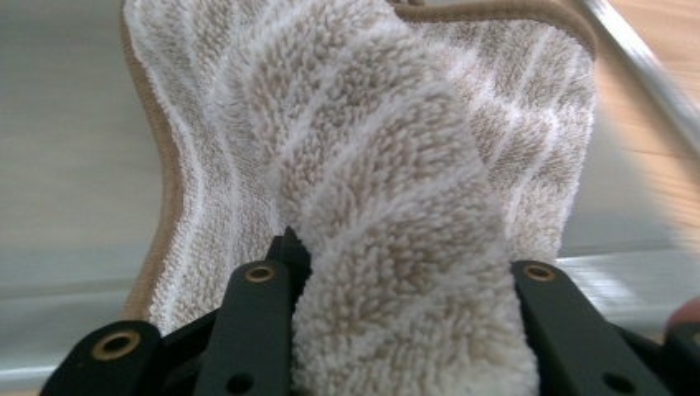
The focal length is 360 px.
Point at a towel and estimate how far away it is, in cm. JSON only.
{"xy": [354, 127], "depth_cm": 7.1}
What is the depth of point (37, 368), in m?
0.099
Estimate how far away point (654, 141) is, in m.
0.150
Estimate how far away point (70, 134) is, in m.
0.147
